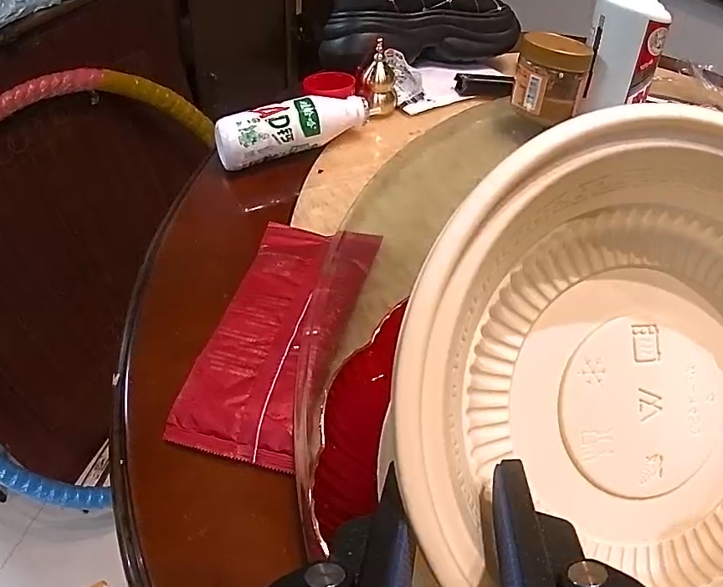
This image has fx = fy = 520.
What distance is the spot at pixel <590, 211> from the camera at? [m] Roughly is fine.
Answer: Depth: 0.13 m.
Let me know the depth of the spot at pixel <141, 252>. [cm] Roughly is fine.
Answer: It's about 116 cm away.
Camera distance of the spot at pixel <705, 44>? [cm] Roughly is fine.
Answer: 123 cm from the camera.
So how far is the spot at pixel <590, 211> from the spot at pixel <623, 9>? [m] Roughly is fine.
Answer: Estimated: 0.41 m.
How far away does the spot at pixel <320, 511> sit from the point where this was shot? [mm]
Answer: Around 162 mm.
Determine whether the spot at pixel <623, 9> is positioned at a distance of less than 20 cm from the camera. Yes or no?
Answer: No.
